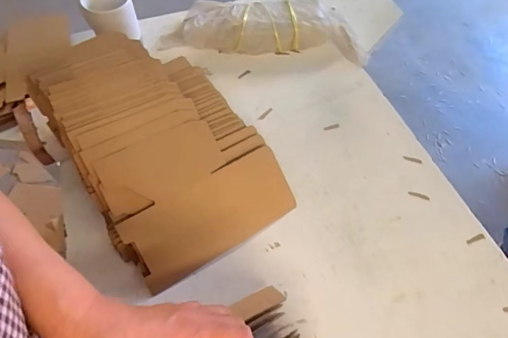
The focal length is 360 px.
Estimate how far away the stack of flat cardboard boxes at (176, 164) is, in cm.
56.3
